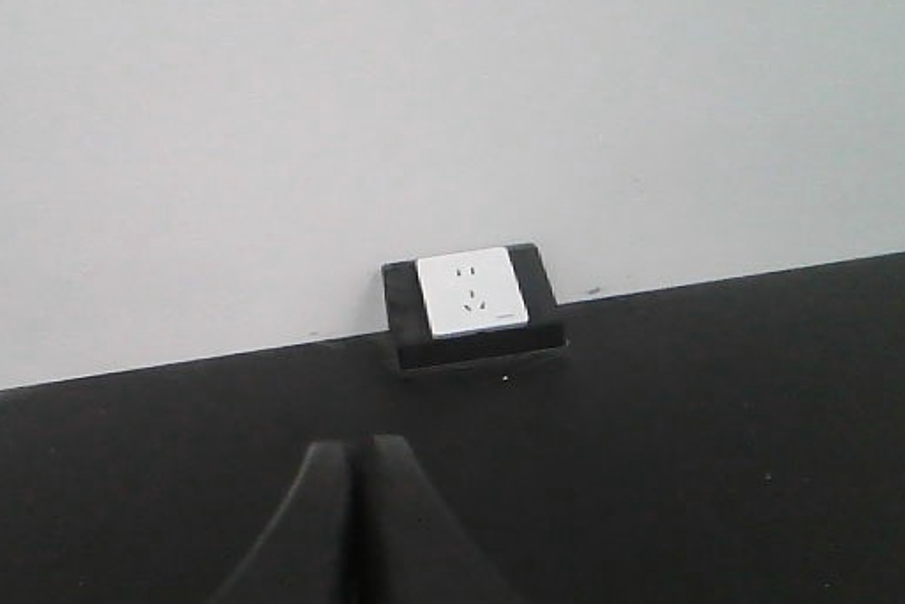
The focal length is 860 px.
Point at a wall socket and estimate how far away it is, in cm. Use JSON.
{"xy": [471, 290], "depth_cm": 76.8}
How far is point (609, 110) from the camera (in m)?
0.773
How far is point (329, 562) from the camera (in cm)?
8.4
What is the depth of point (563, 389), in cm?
67.9
